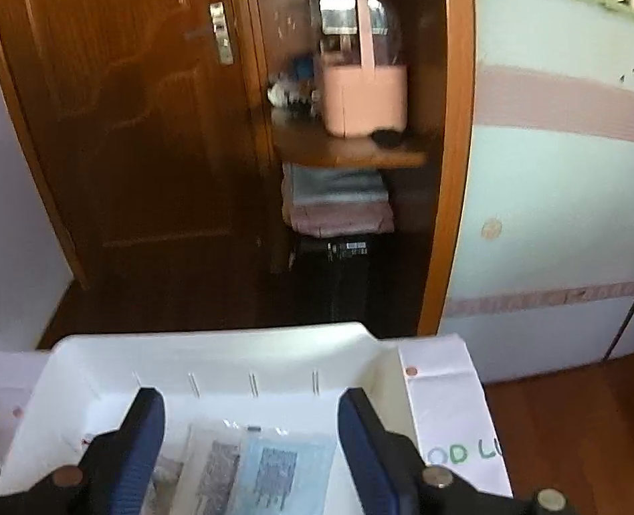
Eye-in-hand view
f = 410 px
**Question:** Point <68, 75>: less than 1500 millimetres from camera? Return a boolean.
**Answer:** True

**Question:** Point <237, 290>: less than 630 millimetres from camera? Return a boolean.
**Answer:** False

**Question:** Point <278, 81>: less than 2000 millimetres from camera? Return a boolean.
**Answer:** True

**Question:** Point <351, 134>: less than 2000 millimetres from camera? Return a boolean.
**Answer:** True

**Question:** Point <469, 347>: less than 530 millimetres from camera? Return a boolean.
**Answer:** False

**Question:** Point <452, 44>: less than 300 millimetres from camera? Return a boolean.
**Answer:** False

